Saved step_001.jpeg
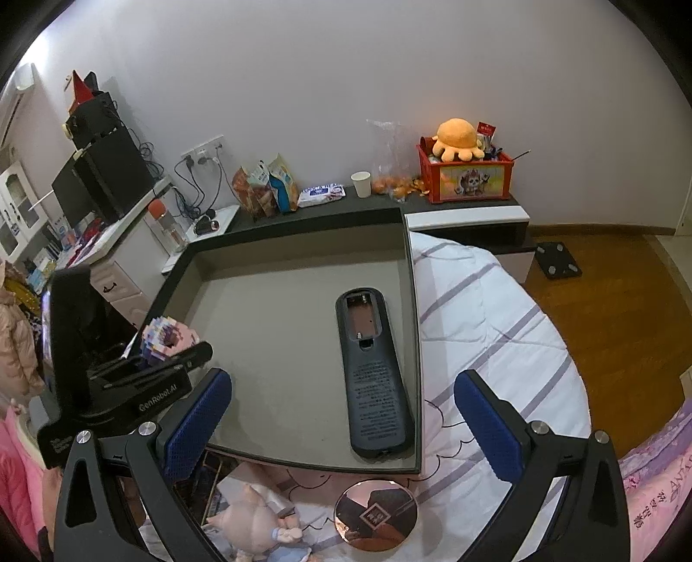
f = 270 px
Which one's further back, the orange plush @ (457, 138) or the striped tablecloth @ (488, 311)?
Comparing the striped tablecloth @ (488, 311) and the orange plush @ (457, 138), the more distant object is the orange plush.
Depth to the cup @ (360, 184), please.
The cup @ (360, 184) lies at roughly 96.4 centimeters from the camera.
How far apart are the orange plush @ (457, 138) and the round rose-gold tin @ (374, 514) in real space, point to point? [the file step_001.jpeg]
The straight-line distance between the orange plush @ (457, 138) and the round rose-gold tin @ (374, 514) is 97.2 centimeters.
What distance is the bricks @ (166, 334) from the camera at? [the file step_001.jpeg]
The estimated depth of the bricks @ (166, 334) from the camera is 20.2 centimeters.
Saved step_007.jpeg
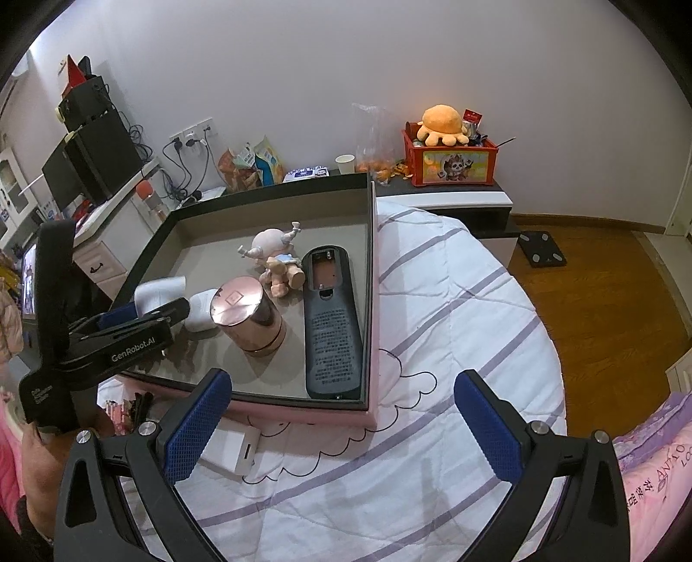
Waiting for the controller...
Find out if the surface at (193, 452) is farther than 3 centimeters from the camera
yes
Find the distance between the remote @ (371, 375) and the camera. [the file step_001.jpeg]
The camera sees the remote @ (371, 375) at a depth of 19.6 centimeters.
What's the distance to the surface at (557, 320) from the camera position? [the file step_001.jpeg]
The estimated depth of the surface at (557, 320) from the camera is 86.5 centimeters.
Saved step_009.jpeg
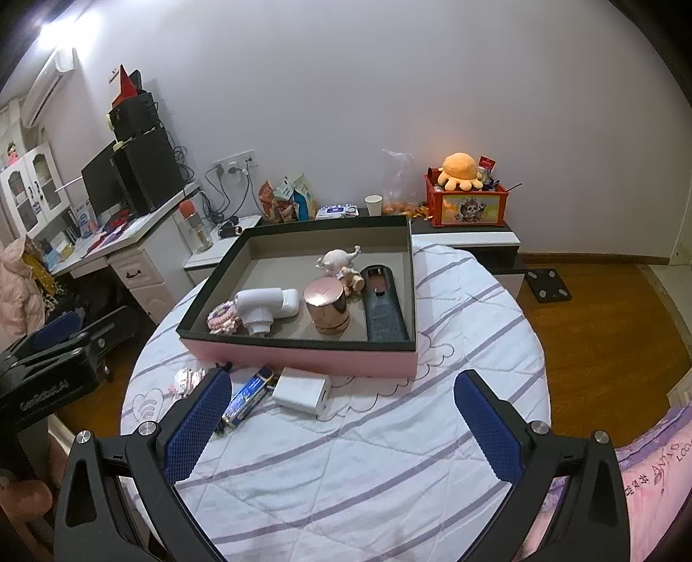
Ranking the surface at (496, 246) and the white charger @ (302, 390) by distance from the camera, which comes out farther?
Measured from the camera, the farther of the surface at (496, 246) and the white charger @ (302, 390) is the surface at (496, 246).
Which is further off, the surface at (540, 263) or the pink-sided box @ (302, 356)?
In terms of distance to the camera, between the surface at (540, 263) and the pink-sided box @ (302, 356) the larger belongs to the surface at (540, 263).
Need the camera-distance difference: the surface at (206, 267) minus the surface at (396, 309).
The distance from the camera to the surface at (206, 267) exceeds that to the surface at (396, 309) by 79.1 centimeters.
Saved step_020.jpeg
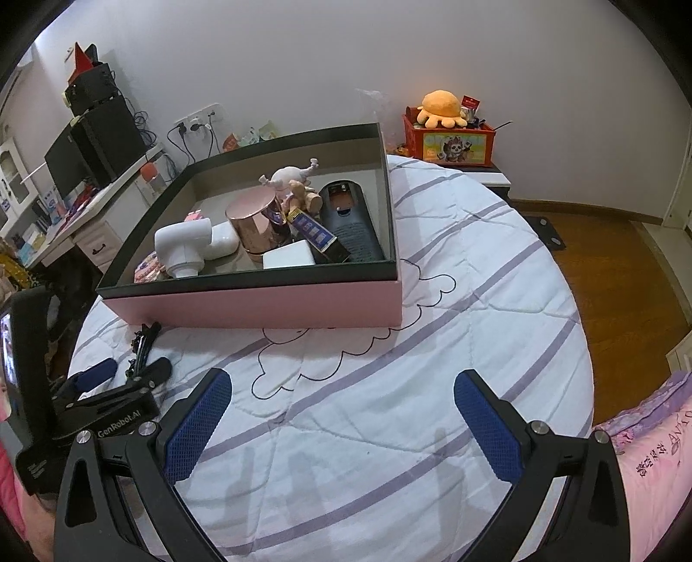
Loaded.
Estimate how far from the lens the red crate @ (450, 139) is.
The red crate @ (450, 139) has a depth from the camera of 78.3 centimeters.
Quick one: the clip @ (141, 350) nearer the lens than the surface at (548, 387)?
no
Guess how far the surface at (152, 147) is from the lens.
The range from the camera to the surface at (152, 147) is 92.4 centimeters.
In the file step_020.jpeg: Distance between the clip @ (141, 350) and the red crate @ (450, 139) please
The distance separating the clip @ (141, 350) and the red crate @ (450, 139) is roughly 103.4 centimeters.
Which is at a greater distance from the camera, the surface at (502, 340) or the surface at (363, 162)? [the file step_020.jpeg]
Of the surface at (502, 340) and the surface at (363, 162), the more distant from the viewpoint is the surface at (363, 162).
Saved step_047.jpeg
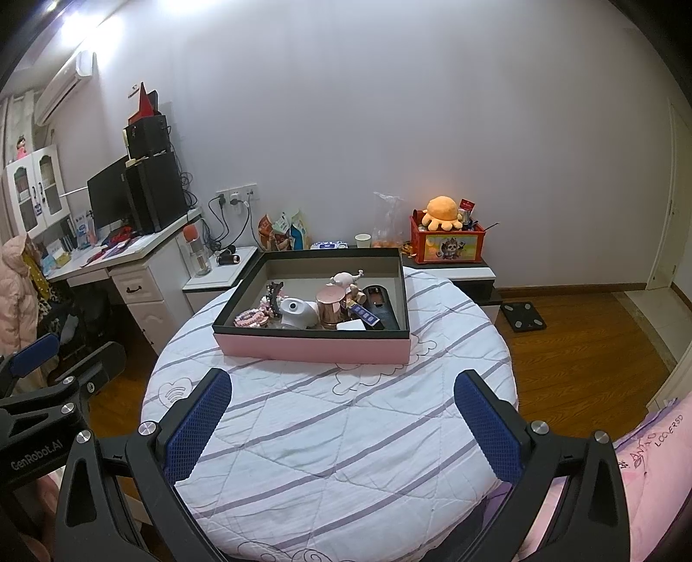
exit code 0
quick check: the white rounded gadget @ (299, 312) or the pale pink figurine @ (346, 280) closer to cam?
In the comparison between the white rounded gadget @ (299, 312) and the pale pink figurine @ (346, 280), the closer to the camera is the white rounded gadget.
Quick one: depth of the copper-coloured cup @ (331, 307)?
The distance from the camera to the copper-coloured cup @ (331, 307) comes out to 39.3 centimeters.
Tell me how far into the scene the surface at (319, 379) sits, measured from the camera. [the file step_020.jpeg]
The surface at (319, 379) is at a depth of 16.2 centimeters.
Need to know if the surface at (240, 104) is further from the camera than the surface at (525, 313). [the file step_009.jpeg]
no
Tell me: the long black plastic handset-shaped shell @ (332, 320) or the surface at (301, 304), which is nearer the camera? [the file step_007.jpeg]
In the depth comparison of the long black plastic handset-shaped shell @ (332, 320) and the surface at (301, 304), the closer one is the long black plastic handset-shaped shell @ (332, 320).
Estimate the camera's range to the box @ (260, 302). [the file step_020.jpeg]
From the look of it, the box @ (260, 302) is 16.7 centimeters from the camera.
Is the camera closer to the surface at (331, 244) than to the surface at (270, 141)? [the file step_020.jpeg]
yes
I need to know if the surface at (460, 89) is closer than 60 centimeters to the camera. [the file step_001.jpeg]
no
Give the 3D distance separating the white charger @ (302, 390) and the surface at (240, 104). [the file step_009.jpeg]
In the real scene, the white charger @ (302, 390) and the surface at (240, 104) are separated by 125.7 centimeters, point to point.
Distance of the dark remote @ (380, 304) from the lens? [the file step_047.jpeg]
From the lens, the dark remote @ (380, 304) is about 43.1 centimeters away.
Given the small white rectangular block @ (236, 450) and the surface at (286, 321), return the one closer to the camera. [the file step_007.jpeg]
Measured from the camera, the closer of the small white rectangular block @ (236, 450) and the surface at (286, 321) is the small white rectangular block @ (236, 450).
